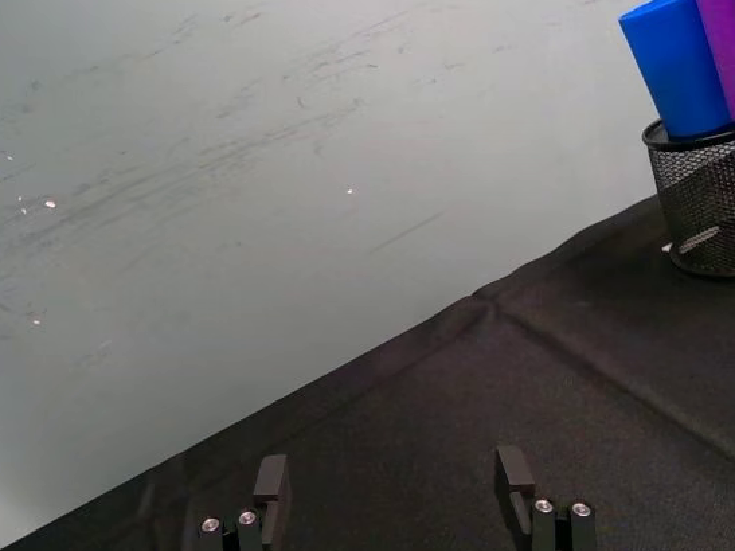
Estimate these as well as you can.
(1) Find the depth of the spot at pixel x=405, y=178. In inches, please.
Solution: 28.1
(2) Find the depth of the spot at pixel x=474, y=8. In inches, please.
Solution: 26.4
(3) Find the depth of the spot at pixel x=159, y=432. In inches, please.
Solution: 28.0
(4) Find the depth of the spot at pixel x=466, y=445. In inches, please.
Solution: 12.2
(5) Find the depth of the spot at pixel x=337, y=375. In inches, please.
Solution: 16.5
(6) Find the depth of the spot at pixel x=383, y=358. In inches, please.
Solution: 16.4
